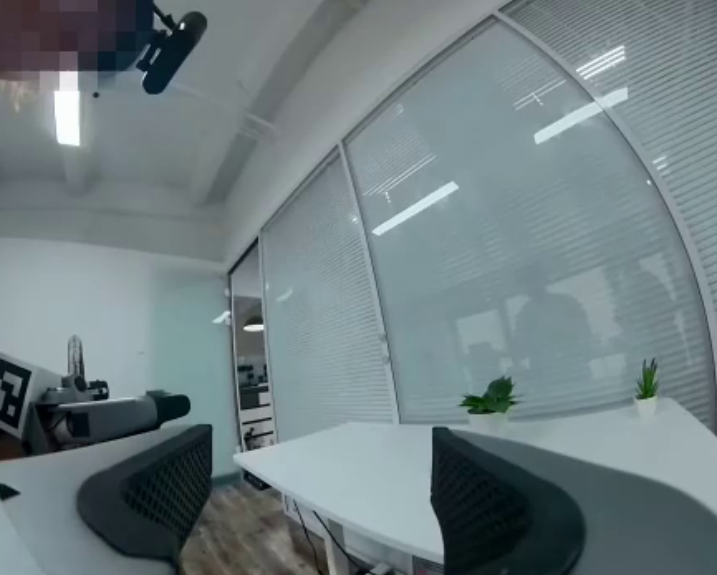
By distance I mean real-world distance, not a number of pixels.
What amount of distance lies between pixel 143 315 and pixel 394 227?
2.296m

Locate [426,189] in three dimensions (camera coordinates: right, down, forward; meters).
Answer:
(0.282, -0.398, 1.006)

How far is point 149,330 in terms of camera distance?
180.1 centimetres

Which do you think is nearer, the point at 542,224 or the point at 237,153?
the point at 542,224

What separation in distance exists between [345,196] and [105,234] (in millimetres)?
2451

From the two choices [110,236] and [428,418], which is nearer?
[428,418]

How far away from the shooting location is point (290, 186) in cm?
172.8

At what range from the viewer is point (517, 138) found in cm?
76.0

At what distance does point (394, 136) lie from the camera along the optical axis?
3.750 ft

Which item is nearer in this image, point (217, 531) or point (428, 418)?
point (428, 418)

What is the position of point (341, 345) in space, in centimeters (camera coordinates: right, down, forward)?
(-7.9, 28.8, 122.1)

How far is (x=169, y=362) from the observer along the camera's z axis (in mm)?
1832

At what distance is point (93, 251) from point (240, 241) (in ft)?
4.958

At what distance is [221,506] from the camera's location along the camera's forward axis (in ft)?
4.585

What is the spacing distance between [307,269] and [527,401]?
126.2 centimetres

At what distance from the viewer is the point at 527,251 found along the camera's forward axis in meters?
0.732

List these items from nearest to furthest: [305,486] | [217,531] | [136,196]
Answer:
[305,486] < [217,531] < [136,196]

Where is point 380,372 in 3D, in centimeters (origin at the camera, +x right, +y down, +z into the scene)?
(9.8, 36.0, 104.4)

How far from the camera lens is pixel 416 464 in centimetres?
51.3

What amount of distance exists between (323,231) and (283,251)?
17.26 inches

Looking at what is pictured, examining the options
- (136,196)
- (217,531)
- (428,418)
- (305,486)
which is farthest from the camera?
(136,196)

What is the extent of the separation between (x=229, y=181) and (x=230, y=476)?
3.255 metres

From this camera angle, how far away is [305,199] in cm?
161.7
